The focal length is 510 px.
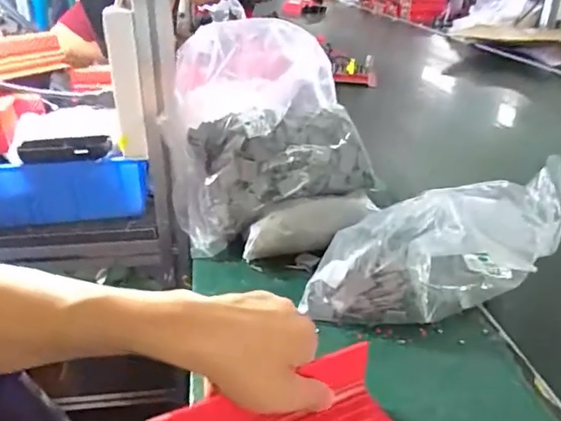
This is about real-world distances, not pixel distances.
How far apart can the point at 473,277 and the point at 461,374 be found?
109mm

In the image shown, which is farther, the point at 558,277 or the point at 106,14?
the point at 558,277

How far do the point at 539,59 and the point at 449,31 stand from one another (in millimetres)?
618

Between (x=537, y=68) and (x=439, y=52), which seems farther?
(x=439, y=52)

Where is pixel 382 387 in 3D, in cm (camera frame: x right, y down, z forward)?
(8.3, 14.4, 41.4)

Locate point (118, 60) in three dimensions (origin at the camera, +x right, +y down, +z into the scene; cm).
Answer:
(-18.3, -16.9, 57.2)

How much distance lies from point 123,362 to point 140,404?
0.350 ft

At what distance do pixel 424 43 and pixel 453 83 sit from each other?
59.4cm

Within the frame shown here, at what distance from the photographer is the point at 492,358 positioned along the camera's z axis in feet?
1.417

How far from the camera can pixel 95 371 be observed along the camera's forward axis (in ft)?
3.855

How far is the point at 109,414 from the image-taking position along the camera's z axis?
116.2cm

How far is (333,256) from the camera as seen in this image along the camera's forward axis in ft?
1.649

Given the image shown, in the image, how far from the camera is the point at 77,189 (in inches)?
25.65

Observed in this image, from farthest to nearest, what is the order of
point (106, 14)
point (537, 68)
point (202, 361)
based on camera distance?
1. point (537, 68)
2. point (106, 14)
3. point (202, 361)

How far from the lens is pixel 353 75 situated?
1348 mm

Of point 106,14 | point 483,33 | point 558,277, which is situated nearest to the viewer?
point 106,14

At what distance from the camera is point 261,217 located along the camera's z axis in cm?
58.0

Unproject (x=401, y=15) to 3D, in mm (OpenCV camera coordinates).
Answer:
(568, -911, 2380)

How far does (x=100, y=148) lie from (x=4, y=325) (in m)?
0.375

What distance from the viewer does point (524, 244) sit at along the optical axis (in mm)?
492

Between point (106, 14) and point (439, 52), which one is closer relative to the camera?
point (106, 14)

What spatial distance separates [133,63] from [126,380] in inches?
33.27

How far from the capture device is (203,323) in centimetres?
29.1
